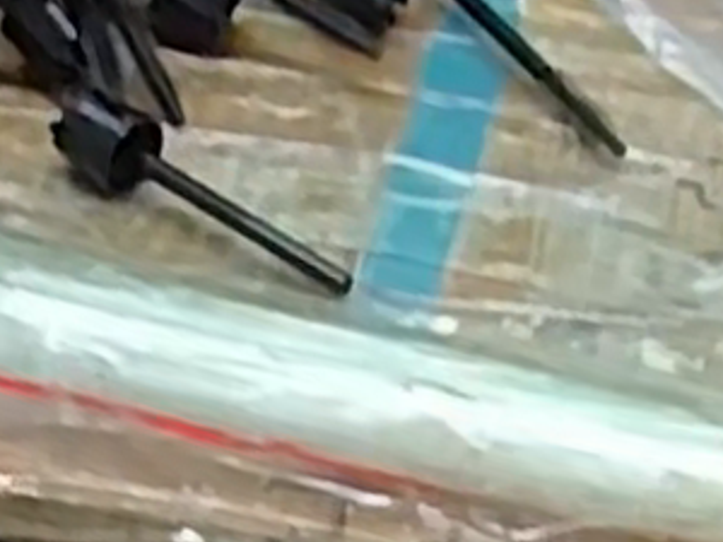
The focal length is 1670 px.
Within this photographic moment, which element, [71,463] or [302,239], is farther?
[302,239]

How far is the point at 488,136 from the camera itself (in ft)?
1.05

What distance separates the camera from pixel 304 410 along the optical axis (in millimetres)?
245

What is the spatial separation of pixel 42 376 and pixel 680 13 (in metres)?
0.17

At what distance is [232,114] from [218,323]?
0.08m

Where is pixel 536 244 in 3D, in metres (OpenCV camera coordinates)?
(0.031, -0.005, 0.298)

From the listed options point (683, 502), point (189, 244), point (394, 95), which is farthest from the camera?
point (394, 95)

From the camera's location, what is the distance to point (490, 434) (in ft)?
0.78

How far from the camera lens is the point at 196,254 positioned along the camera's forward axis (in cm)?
29.0

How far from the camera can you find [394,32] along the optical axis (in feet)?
1.13

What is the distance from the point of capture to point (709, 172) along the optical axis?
1.042 feet

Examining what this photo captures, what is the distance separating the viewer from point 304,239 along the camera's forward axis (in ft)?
0.97

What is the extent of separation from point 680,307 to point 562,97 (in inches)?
2.38

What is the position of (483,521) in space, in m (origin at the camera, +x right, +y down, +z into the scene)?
(0.017, 0.036, 0.239)

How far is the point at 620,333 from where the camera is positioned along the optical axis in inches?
10.92

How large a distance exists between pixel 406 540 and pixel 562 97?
0.12 meters

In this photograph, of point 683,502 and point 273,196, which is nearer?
point 683,502

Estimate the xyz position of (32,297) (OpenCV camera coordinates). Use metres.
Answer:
(-0.051, 0.004, 0.255)

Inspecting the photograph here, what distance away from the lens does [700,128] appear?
0.33 meters

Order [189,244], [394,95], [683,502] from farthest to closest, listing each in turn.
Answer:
[394,95] → [189,244] → [683,502]

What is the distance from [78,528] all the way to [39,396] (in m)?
0.02

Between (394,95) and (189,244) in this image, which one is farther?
(394,95)
